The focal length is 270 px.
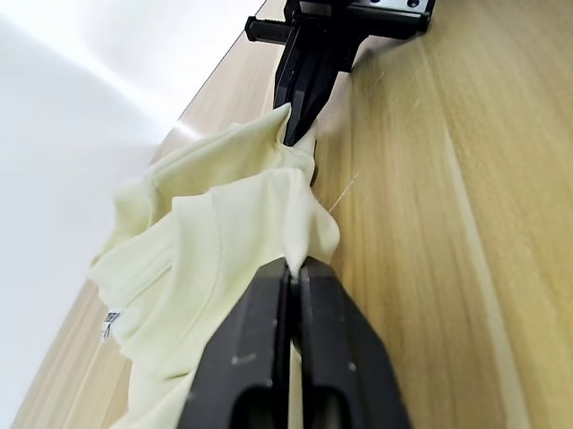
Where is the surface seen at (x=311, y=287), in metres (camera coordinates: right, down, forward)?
(0.005, 0.014, 0.072)

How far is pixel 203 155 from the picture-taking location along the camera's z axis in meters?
0.157

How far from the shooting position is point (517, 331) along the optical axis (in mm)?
82

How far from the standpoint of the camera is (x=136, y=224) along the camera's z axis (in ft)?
0.524

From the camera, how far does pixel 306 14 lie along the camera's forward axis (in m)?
0.190

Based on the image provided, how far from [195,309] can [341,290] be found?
0.253ft

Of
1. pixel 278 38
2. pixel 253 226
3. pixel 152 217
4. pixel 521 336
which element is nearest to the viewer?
pixel 521 336

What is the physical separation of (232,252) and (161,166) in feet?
0.238

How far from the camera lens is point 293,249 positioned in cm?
9.1

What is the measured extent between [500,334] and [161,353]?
0.428 feet

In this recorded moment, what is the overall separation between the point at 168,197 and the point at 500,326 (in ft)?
0.524

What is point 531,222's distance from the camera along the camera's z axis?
91 mm

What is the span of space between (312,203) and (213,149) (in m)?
0.082

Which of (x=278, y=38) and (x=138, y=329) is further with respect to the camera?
(x=278, y=38)

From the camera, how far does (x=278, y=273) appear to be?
0.259 ft

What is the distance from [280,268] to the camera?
0.083 meters

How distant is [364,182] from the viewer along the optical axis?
0.165m

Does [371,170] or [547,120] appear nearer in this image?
[547,120]

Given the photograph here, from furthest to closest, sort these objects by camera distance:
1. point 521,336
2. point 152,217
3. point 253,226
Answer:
point 152,217 > point 253,226 > point 521,336

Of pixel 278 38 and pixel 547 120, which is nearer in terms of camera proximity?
pixel 547 120

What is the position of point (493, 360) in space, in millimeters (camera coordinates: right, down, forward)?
(63, 39, 84)

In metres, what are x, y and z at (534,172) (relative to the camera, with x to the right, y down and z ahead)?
(0.088, -0.022, 0.097)

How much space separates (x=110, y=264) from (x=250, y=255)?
8.5 cm
